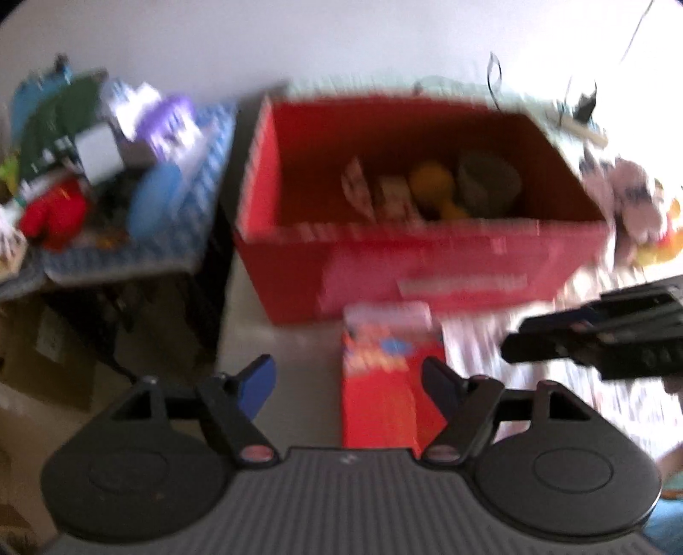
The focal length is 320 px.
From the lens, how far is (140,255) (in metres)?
0.353

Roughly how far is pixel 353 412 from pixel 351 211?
0.765ft

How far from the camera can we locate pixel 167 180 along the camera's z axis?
1.289ft

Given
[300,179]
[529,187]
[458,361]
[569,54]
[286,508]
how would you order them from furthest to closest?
[569,54] → [300,179] → [529,187] → [458,361] → [286,508]

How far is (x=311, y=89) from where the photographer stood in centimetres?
55.5

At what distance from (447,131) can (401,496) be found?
361mm

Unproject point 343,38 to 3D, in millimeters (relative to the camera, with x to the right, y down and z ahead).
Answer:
(-12, -507, 517)

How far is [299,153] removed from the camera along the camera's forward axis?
0.339 metres

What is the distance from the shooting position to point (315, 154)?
0.342 m

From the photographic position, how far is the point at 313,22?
19.00 inches

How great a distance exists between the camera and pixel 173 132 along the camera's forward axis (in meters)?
0.446

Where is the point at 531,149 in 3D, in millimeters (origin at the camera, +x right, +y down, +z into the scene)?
(208, -150, 295)

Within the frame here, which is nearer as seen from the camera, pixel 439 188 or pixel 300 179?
pixel 439 188

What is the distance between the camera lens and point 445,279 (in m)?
0.232

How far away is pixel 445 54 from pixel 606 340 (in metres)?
0.704

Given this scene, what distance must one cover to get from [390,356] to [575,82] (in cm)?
86.7

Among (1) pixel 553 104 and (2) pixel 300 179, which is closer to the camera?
(2) pixel 300 179

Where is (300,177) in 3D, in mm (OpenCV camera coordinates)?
(-60, -126, 369)

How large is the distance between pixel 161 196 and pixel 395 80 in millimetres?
534

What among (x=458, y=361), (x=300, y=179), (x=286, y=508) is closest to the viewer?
(x=286, y=508)

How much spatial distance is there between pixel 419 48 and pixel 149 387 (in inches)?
29.04

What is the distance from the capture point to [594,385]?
24.6 cm

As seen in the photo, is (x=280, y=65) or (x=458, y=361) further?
(x=280, y=65)
